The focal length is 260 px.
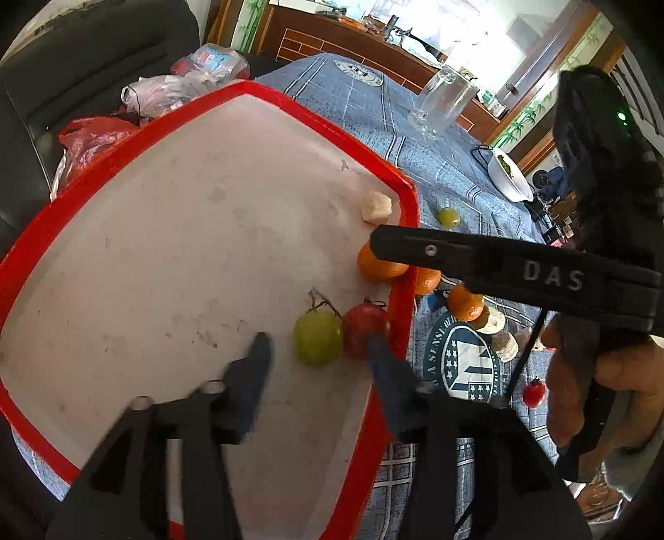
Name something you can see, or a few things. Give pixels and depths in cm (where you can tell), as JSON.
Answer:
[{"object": "red tomato", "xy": [365, 332]}, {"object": "red-rimmed tray", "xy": [409, 195], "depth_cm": 22.8}, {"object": "stem", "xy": [325, 301], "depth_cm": 15.5}, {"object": "cherry tomato", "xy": [534, 393]}]

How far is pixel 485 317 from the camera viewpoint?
0.193 meters

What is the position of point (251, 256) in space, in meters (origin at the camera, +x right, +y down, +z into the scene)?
(-0.040, -0.009, 0.146)

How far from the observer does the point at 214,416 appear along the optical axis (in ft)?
0.211

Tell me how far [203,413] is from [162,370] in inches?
2.04

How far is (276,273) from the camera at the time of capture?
0.488ft

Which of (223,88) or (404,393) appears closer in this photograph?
(404,393)

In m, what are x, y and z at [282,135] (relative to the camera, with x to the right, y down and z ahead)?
(-0.034, -0.127, 0.211)

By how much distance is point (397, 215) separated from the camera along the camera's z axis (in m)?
0.225

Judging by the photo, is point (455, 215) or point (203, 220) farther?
point (455, 215)

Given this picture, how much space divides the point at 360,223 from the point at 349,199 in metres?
0.026

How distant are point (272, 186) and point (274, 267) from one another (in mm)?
67

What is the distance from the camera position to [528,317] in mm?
272

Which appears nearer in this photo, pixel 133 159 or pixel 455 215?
pixel 133 159

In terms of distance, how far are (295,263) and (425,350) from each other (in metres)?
0.118

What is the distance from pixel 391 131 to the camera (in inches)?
13.56

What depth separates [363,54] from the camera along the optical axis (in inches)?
30.62

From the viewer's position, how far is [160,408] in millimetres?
64
